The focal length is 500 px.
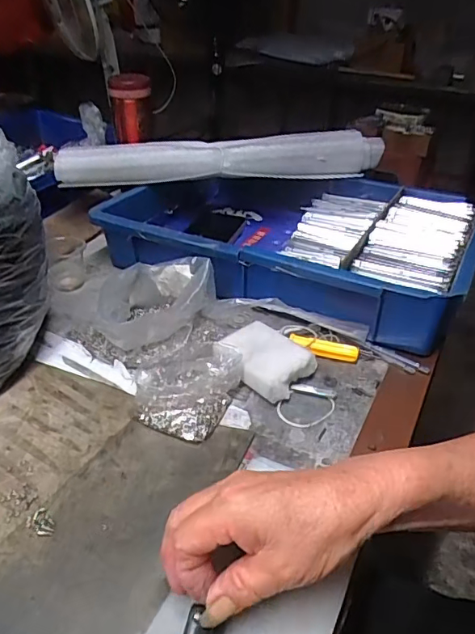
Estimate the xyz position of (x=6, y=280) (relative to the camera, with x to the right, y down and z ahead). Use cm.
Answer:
(-18.6, -3.0, 40.5)

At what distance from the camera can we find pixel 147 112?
212.0 centimetres

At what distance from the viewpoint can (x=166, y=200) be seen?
27.85 inches

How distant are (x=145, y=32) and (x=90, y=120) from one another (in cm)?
144.8

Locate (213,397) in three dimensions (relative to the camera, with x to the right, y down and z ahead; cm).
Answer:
(-2.1, 6.9, 43.5)

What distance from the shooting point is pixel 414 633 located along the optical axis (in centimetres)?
37.9

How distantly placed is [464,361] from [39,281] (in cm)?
141.6

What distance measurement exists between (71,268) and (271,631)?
0.465 m

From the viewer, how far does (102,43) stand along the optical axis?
1.691 m

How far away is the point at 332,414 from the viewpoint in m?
0.435

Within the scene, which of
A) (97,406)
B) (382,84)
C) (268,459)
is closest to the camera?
(268,459)

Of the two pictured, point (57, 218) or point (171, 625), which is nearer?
point (171, 625)

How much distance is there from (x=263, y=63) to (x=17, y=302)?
1.806 metres

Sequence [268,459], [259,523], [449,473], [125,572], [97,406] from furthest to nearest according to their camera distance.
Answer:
[97,406]
[268,459]
[125,572]
[449,473]
[259,523]

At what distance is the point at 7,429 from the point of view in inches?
16.27

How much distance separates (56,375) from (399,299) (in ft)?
1.067

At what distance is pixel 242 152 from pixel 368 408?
0.383 metres

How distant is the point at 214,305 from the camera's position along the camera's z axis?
515mm

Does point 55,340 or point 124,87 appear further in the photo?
point 124,87

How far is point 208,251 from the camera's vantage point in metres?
0.533

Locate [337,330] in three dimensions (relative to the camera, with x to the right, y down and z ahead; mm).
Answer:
(101, 14, 513)

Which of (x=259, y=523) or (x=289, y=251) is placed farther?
(x=289, y=251)

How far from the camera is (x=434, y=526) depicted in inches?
11.31
